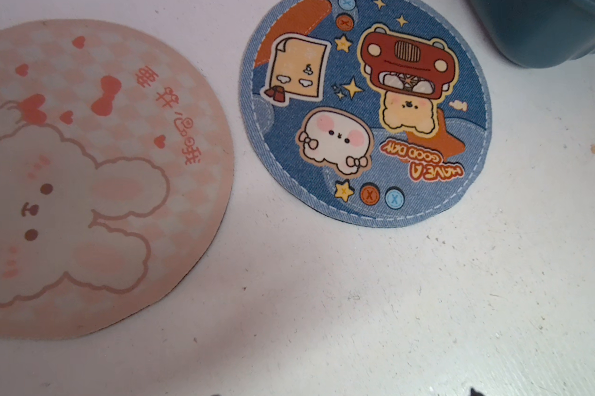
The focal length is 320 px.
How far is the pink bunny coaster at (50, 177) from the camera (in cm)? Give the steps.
Real span ≈ 18.1 cm
Edge pixels: (62, 20), (62, 338)
Span in pixels = 338 - 20 = 318 px
Depth = focal length · real span / span in pixels = 320 · 18.1 / 318 = 18.2 cm
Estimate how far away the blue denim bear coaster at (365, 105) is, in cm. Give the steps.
Real span ≈ 18.2 cm
Edge pixels: (255, 29), (475, 178)
Span in pixels = √((475 - 255)² + (178 - 29)²) = 266 px
Depth = focal length · real span / span in pixels = 320 · 18.2 / 266 = 21.9 cm
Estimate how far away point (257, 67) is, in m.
0.21
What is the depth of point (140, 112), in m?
0.19
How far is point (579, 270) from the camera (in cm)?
22.6
